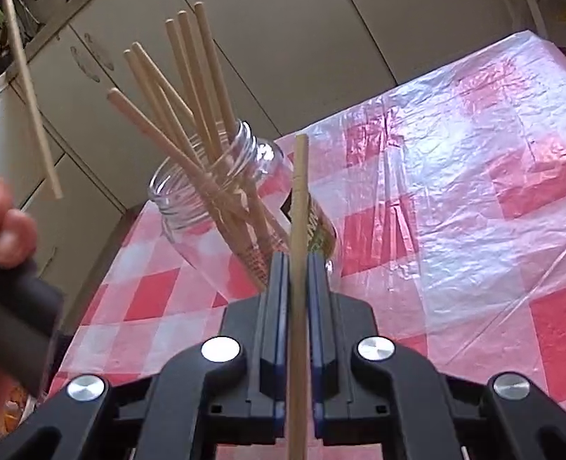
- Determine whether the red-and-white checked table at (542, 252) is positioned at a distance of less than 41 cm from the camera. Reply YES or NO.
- YES
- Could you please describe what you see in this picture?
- A dark gripper with small white dots is in front of a thin wooden stick that stands upright in the view. Behind it, a clear glass jar with a handle holds several more wooden sticks on a red-and-white checked surface with a shiny covering. Greyish panels fill the background, and a blurry dark object is at the left edge.
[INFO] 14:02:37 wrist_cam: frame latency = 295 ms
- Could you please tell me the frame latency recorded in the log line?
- 295 ms
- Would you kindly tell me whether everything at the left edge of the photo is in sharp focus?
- No, the dark object there is blurry.
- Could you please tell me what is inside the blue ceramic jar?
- The jar is clear glass, not blue ceramic; it holds wooden sticks.
